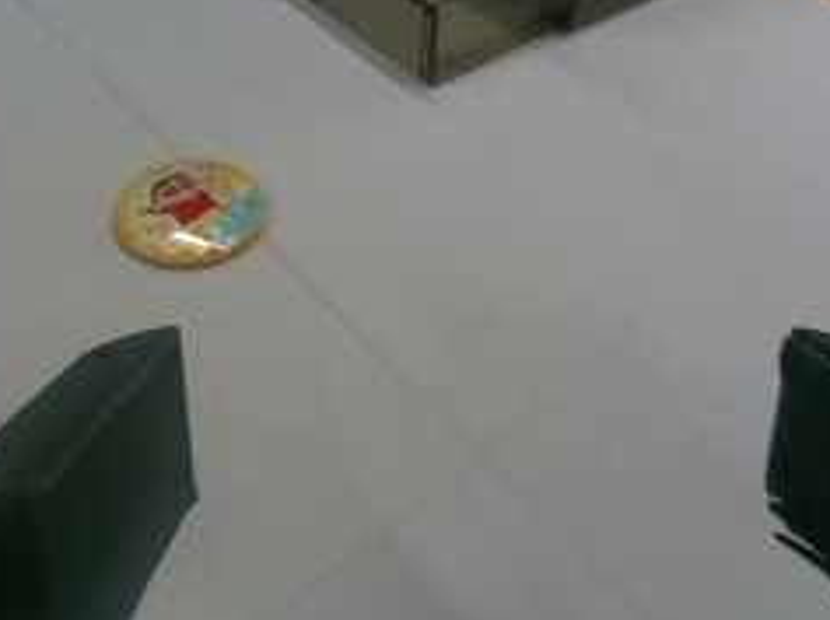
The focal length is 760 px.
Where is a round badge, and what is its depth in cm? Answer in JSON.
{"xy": [187, 208], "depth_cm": 22.5}
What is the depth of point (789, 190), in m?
0.259
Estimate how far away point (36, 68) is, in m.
0.279
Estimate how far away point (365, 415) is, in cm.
19.2
